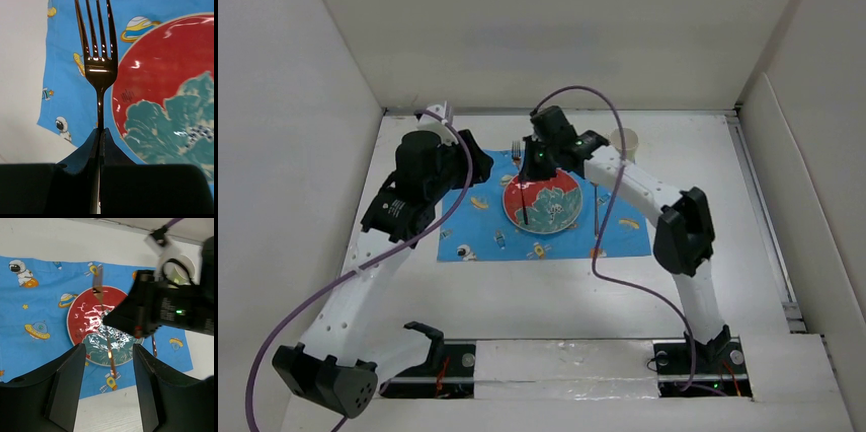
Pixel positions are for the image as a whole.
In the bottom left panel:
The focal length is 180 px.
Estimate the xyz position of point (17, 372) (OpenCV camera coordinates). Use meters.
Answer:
(-0.189, 0.101, 0.372)

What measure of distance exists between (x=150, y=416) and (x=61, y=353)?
1.161ft

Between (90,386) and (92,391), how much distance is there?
0.038ft

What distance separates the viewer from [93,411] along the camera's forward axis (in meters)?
0.41

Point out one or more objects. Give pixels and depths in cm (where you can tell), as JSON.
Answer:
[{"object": "plate", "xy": [84, 318], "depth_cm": 44.5}, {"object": "thin copper utensil", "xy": [154, 345], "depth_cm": 51.2}, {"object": "cup", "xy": [178, 269]}]

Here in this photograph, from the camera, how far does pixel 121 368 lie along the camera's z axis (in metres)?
0.46

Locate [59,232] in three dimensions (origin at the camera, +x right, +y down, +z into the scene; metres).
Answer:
(-0.135, -0.259, 0.498)

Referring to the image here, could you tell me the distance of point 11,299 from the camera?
402 mm

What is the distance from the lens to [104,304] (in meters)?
0.48

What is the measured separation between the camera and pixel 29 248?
455 millimetres

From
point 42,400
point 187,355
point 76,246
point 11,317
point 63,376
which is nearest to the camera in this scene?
point 42,400

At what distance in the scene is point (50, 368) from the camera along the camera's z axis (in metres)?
0.09

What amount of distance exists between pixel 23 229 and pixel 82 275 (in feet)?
0.61

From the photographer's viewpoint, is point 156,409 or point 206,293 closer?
point 156,409

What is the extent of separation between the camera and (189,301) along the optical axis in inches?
8.45

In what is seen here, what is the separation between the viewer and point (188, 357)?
1.801 ft

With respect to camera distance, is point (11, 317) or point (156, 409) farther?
point (11, 317)
